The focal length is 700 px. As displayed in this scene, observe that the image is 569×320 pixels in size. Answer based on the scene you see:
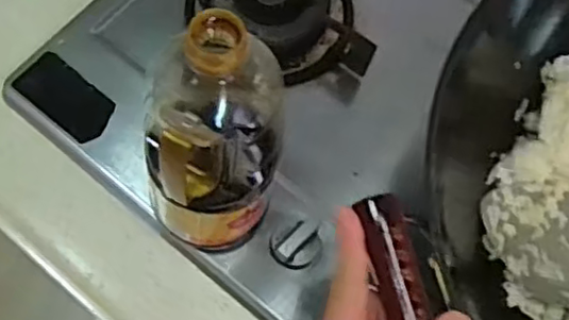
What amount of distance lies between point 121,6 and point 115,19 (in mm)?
18

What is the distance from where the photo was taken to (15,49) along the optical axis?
0.709 m

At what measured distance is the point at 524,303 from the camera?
1.725 ft

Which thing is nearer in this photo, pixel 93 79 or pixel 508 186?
pixel 508 186

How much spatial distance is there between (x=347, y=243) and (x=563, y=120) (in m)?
0.249

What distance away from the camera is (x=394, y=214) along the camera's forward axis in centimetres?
40.5

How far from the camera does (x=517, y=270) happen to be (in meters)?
0.525

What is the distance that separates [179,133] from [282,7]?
0.965 ft

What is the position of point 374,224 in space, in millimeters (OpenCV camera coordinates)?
(50, 37, 410)

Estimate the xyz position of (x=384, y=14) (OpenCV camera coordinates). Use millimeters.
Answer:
(105, -157, 761)

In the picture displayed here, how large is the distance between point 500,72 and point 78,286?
1.300ft

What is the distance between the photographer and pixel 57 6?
0.742 m

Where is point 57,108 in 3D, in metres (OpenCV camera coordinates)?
(-0.217, -0.049, 0.643)

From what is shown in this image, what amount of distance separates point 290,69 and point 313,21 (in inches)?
2.23

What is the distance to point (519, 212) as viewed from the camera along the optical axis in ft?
1.799

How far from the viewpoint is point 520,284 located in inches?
20.58

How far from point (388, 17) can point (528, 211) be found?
11.53 inches

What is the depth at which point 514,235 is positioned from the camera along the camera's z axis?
537 millimetres

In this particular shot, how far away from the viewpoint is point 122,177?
652 mm
